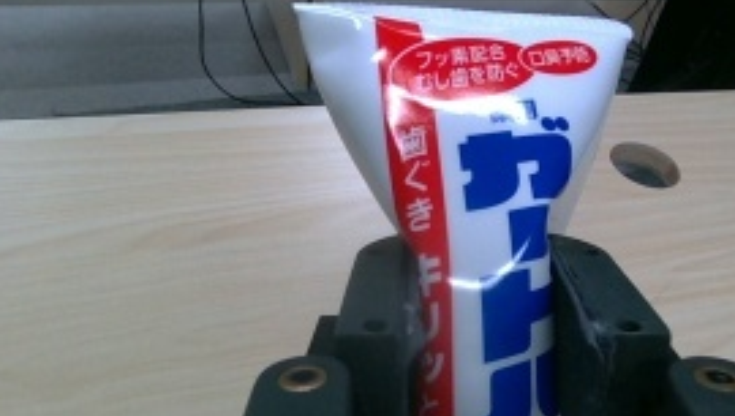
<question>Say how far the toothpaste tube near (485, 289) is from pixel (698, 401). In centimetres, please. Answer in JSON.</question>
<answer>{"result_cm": 3.2}</answer>
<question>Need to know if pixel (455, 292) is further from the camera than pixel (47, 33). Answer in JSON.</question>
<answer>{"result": false}</answer>
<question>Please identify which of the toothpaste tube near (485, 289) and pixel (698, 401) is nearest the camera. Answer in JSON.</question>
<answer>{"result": "pixel (698, 401)"}</answer>
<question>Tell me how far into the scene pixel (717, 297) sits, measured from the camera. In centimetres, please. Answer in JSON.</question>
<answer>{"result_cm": 30.5}</answer>
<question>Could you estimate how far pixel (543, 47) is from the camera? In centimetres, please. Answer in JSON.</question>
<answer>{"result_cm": 9.2}</answer>
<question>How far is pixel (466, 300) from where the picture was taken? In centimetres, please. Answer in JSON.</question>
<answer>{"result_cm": 8.5}</answer>
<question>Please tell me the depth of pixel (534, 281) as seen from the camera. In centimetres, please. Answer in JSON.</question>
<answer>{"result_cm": 8.6}</answer>
